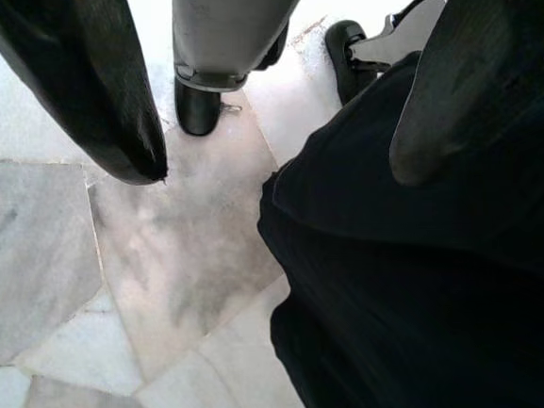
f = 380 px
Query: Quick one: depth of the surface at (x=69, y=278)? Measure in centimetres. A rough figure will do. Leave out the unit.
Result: 59
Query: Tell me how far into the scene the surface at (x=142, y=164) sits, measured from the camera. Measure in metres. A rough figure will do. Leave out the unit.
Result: 0.08
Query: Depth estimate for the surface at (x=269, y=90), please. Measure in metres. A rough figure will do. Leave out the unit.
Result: 0.63
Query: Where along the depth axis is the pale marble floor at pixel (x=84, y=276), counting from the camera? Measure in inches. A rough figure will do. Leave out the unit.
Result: 23
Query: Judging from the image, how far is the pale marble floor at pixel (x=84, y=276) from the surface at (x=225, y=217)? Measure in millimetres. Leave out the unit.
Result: 243
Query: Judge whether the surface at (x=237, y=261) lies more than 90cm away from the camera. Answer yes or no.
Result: no
